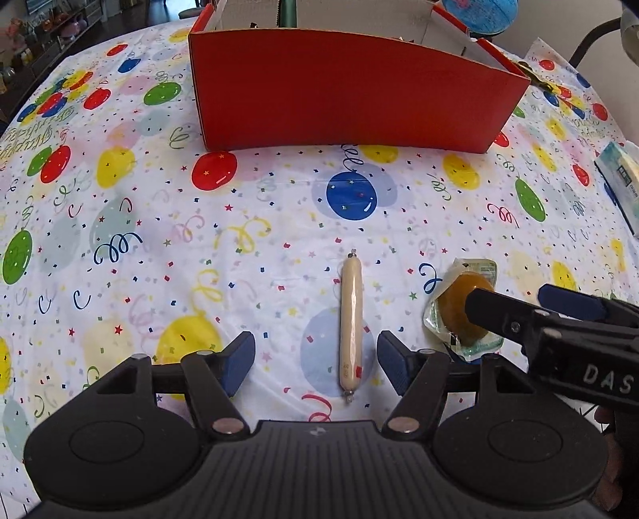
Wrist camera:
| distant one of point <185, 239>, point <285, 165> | point <285, 165> |
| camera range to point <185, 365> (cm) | 8.9 |
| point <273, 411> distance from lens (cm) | 14.9 |
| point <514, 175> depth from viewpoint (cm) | 26.3 |
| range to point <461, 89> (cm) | 18.6 |
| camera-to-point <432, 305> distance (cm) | 17.9 |
